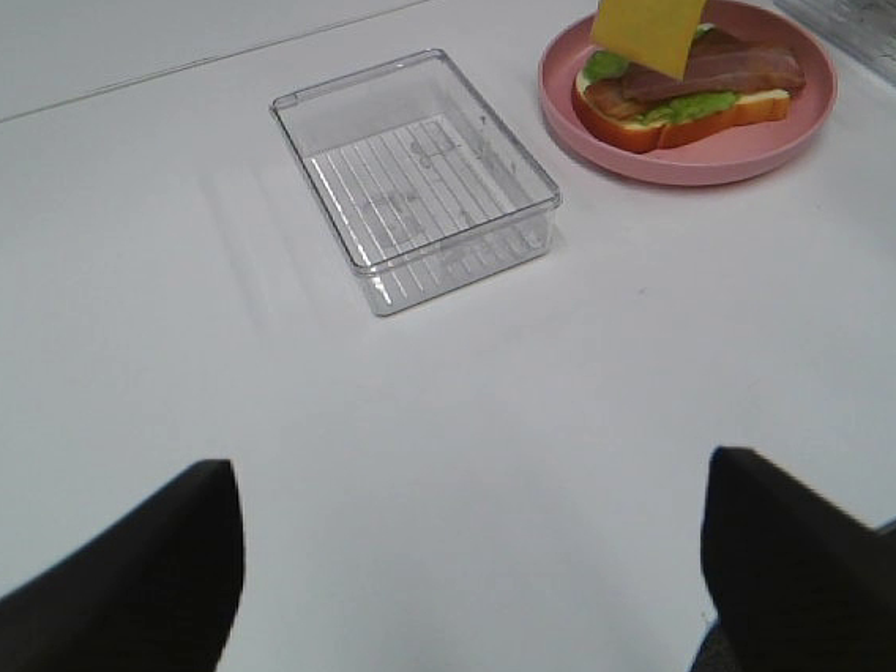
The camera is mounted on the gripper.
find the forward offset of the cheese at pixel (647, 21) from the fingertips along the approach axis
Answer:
42.6 centimetres
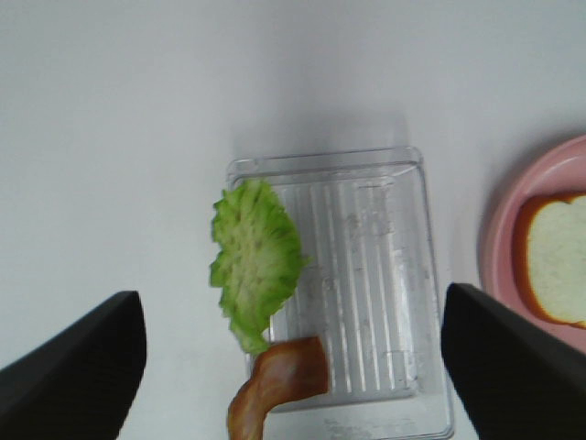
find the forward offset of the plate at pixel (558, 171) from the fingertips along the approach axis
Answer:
23.0 centimetres
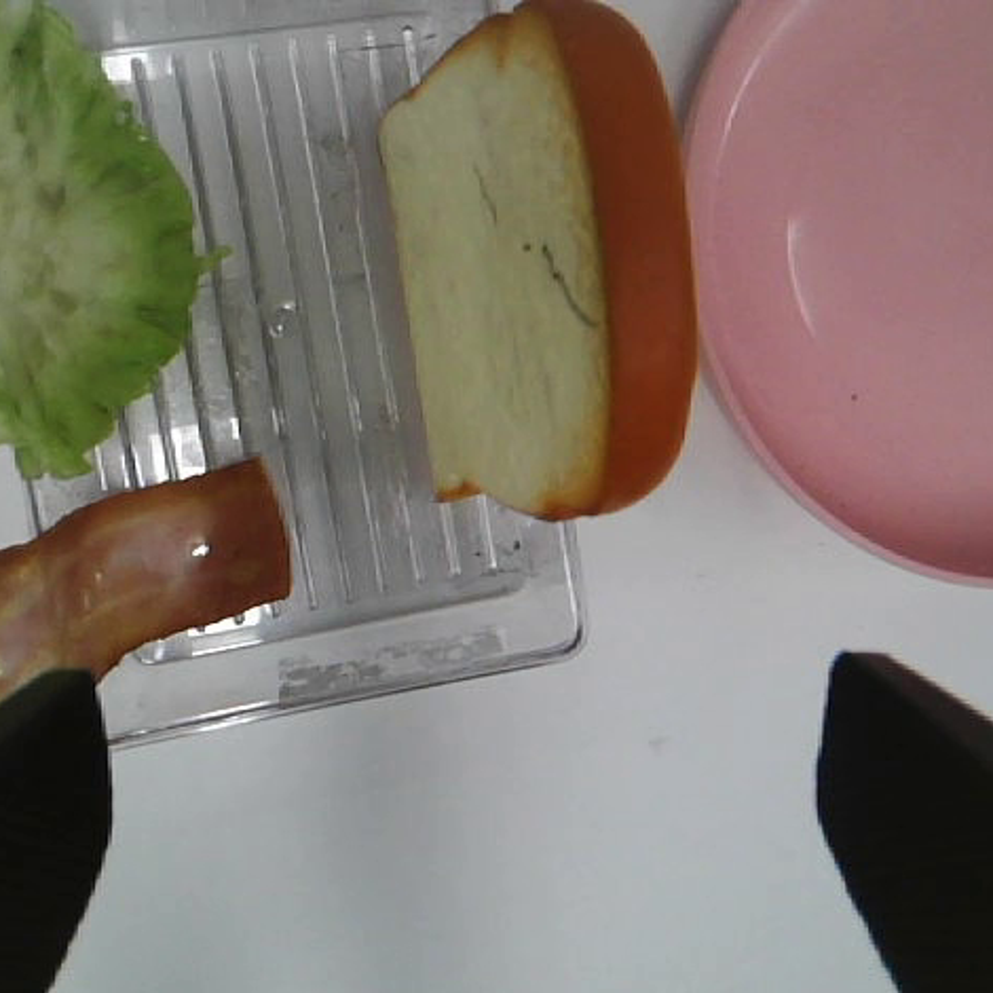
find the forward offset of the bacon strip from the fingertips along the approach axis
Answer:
16.8 centimetres
